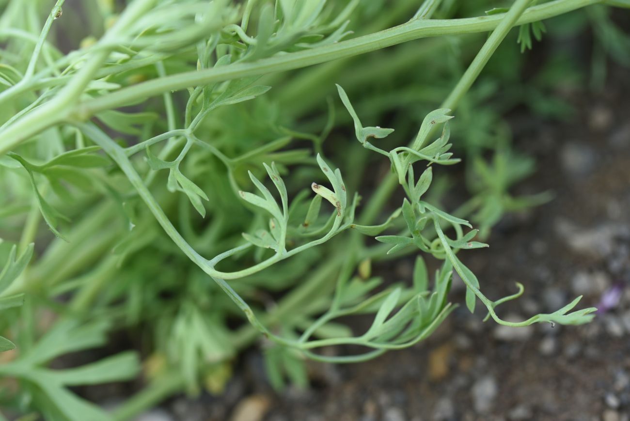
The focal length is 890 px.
Looking at this picture, how long is the pebble @ (588, 238)? Reply in plain English. -> It measures roughly 0.016 m.
Depth reading at the pebble @ (588, 238)? Reply in plain English. -> Roughly 0.237 m from the viewpoint.
how far between the pebble @ (588, 238) and the leaf @ (101, 370)
Reply in plain English. -> Close to 0.131 m.
